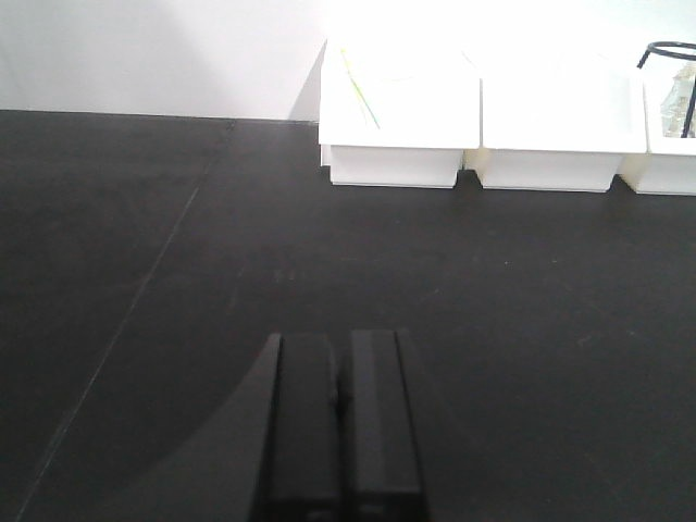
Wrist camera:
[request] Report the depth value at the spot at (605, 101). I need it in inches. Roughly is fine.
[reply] ~22 inches
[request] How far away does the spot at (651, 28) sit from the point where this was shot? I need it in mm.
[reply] ~678 millimetres
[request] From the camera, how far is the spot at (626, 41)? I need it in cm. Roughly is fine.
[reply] ~69 centimetres
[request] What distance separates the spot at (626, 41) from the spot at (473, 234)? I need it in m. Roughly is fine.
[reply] ~0.40 metres
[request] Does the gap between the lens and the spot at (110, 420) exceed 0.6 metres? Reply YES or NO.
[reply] NO
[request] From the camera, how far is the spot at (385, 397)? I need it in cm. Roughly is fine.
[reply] ~9 centimetres
